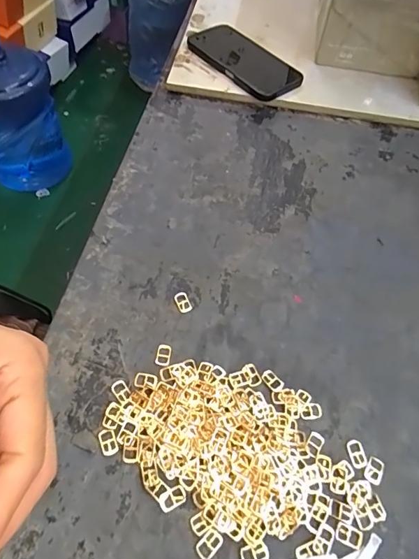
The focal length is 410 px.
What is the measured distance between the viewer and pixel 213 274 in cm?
39.9

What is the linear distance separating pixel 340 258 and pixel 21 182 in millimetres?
1187

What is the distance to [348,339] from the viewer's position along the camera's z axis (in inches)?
14.78

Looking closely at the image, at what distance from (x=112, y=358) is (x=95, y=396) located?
3.3cm

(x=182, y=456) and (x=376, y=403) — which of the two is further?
(x=376, y=403)

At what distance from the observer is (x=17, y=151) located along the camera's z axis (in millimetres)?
1292

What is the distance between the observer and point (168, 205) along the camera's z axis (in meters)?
0.440

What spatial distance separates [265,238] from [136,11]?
1.416m

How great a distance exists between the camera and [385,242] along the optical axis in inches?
16.96

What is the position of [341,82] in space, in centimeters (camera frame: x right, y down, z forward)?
(18.4, -27.6, 56.5)

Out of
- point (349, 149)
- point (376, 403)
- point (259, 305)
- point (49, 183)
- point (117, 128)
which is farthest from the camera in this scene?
point (117, 128)

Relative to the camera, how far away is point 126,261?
40.1cm

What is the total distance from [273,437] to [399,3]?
504mm

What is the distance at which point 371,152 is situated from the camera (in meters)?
0.504

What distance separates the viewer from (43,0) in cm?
130.4

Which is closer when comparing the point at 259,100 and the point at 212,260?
the point at 212,260

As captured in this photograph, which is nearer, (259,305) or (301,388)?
(301,388)

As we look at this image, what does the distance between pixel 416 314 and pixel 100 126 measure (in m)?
1.477

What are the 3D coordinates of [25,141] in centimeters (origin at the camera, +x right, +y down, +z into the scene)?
(-59.0, -44.3, 127.9)

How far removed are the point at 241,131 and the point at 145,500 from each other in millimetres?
410

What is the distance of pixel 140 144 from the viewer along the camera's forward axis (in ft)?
1.617

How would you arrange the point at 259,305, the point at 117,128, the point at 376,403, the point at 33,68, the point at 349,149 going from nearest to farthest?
the point at 376,403 → the point at 259,305 → the point at 349,149 → the point at 33,68 → the point at 117,128

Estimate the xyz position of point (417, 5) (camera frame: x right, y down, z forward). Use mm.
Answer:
(237, -313, 460)
